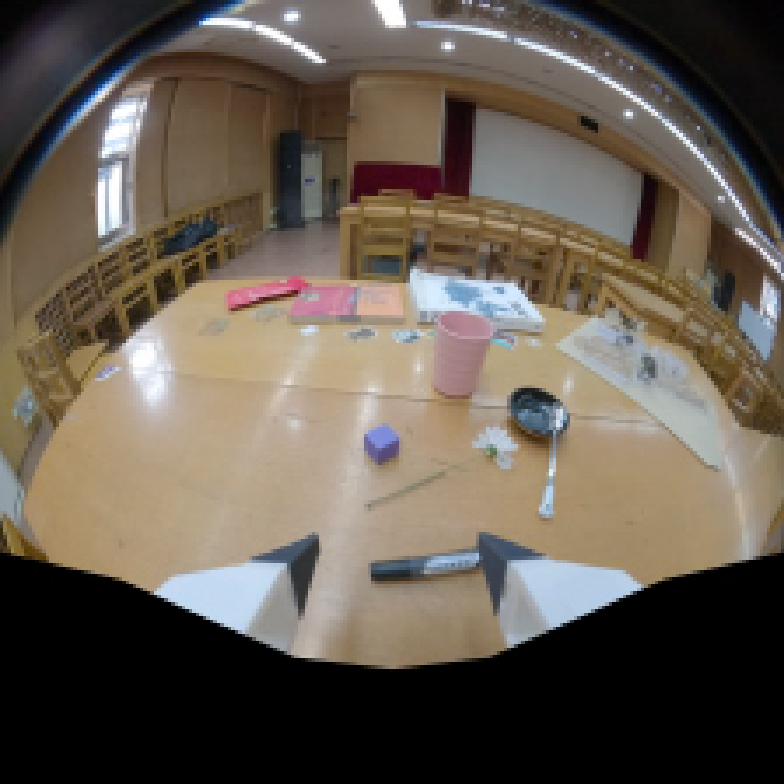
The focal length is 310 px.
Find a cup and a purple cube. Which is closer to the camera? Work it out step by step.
Cup: pixel (460, 337), depth ~ 37.0 cm
Purple cube: pixel (383, 442), depth ~ 33.0 cm
Comparison: 33.0 < 37.0
Closer: purple cube
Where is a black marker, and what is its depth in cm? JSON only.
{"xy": [467, 558], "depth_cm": 23.8}
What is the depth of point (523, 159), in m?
4.396
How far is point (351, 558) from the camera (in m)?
0.255
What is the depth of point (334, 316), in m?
0.574
